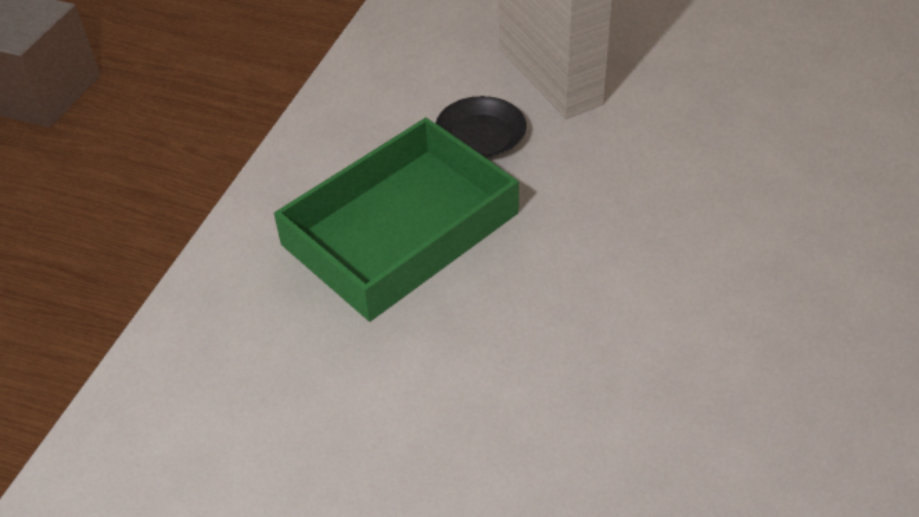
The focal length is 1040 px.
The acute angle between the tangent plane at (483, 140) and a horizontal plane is 0°.
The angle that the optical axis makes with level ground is 49°.
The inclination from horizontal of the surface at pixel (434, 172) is 0°.
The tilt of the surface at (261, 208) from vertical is 90°.
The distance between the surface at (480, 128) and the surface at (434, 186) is 9.9 centimeters.
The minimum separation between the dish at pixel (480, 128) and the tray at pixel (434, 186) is 0.5 centimeters.
